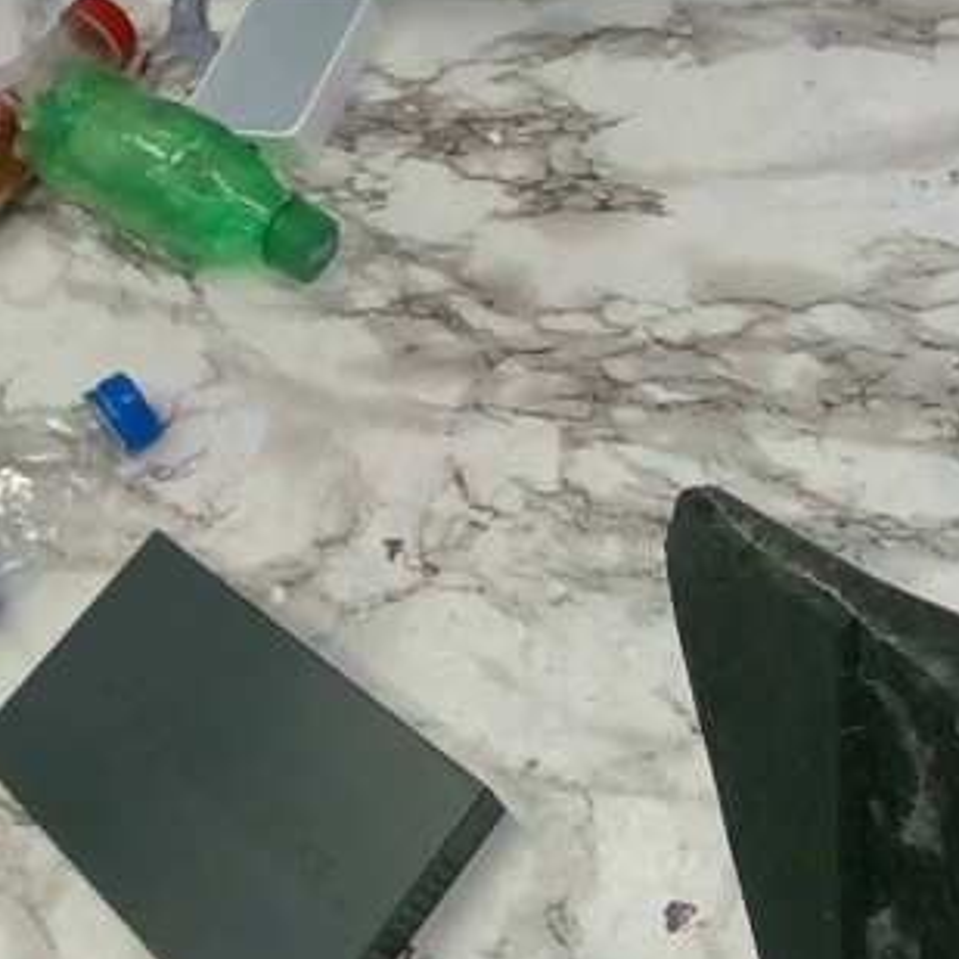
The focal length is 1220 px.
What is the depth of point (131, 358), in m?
0.53
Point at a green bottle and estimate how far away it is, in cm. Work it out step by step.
Position in the image: (135, 153)
Opposite edges: (147, 237), (210, 123)
Size in the image = sqrt((210 - 147)^2 + (237 - 123)^2) = 130 px
Actual size ≈ 5.6 cm
Depth = focal length * actual size / size in the image = 1220 * 5.6 / 130 = 52.6 cm
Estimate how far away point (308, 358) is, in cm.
49.8
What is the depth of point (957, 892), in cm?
7.8
